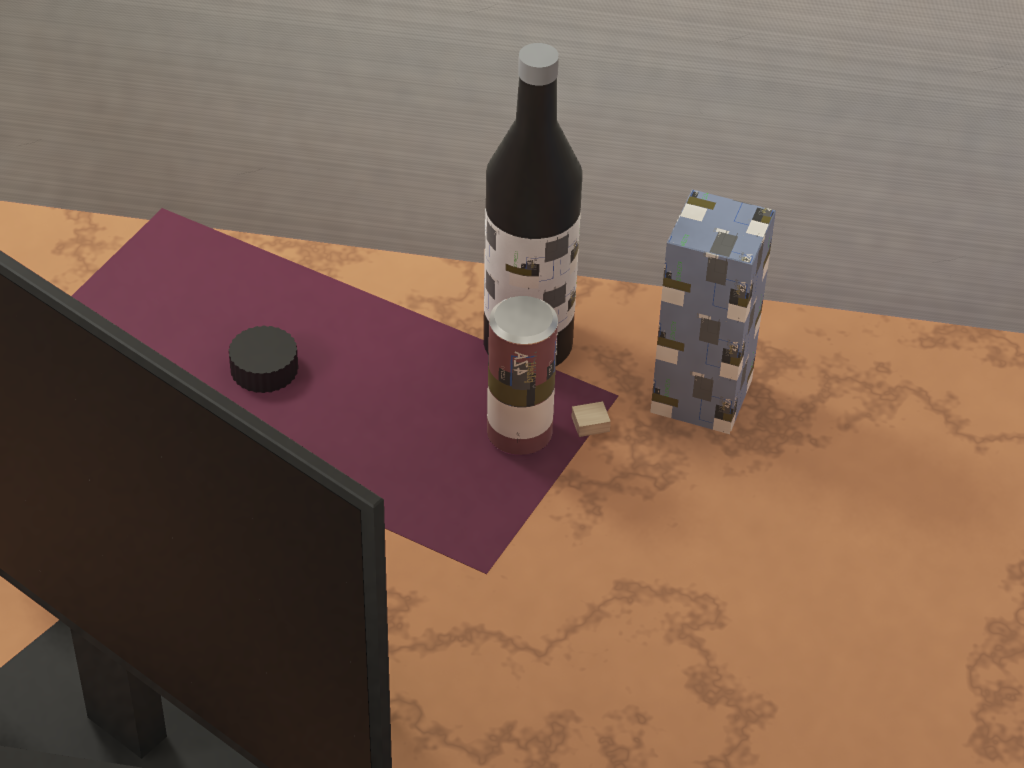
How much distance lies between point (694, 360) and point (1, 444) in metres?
0.600

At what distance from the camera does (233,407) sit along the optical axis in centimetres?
117.8

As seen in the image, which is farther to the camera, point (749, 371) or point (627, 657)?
point (749, 371)

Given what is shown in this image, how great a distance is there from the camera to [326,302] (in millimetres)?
1910

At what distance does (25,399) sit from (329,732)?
0.270 m

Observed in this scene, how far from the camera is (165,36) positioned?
87.75 inches

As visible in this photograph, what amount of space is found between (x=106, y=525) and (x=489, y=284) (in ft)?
1.756

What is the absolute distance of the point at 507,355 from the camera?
1.707 metres

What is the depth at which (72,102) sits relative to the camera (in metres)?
2.312

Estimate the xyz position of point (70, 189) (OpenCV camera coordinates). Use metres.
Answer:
(-0.477, -0.210, 2.401)

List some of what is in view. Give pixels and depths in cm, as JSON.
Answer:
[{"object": "bottle", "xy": [534, 203], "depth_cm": 172.2}, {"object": "can", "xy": [521, 375], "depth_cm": 171.9}]

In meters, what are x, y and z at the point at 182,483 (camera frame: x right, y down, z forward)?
(-0.186, 0.056, 1.257)

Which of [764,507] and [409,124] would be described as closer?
[764,507]

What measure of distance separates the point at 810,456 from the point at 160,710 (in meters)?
0.570

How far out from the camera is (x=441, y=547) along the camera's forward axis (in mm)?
1721

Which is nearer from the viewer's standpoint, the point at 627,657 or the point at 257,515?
the point at 257,515

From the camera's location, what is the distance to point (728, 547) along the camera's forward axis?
5.670 feet

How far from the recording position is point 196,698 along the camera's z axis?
1.417 m
